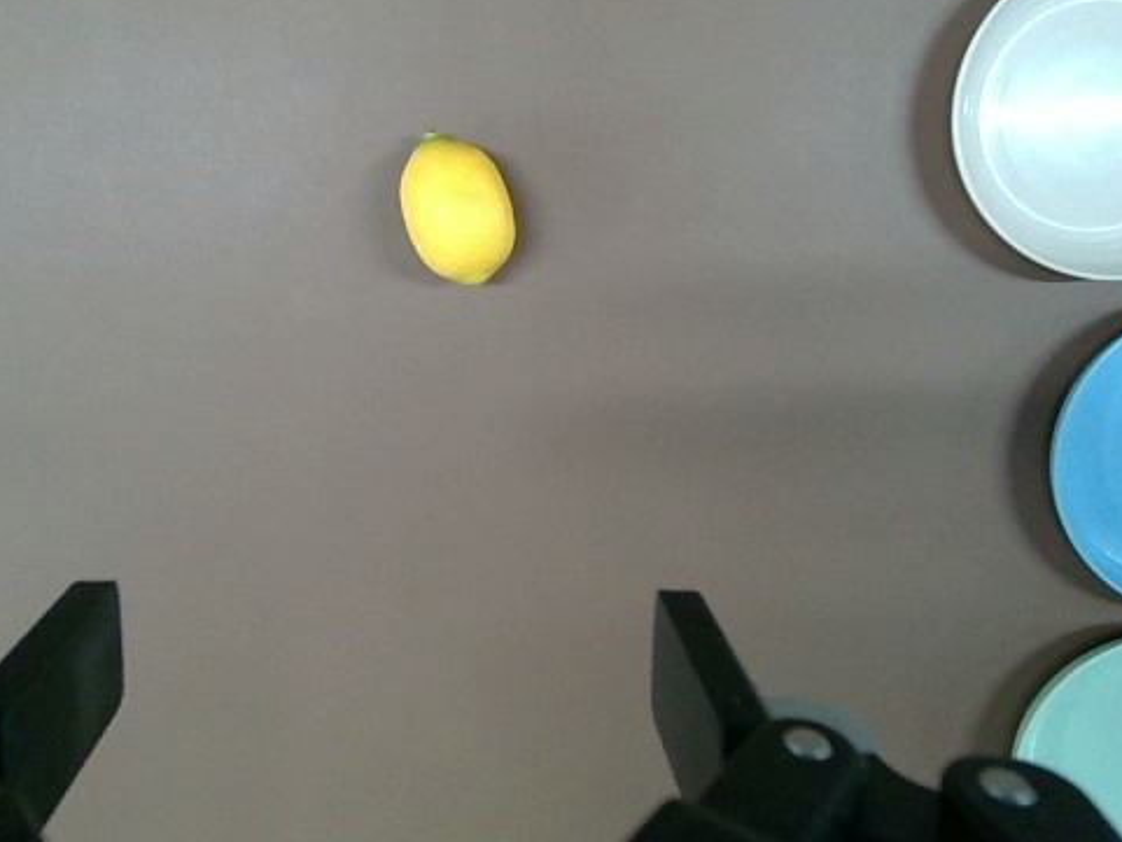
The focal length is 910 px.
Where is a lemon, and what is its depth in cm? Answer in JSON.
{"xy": [456, 201], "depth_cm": 50.5}
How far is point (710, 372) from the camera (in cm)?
57.0
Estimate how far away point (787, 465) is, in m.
0.574
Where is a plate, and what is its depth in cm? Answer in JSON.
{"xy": [1069, 106], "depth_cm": 53.5}
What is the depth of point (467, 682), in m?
0.598
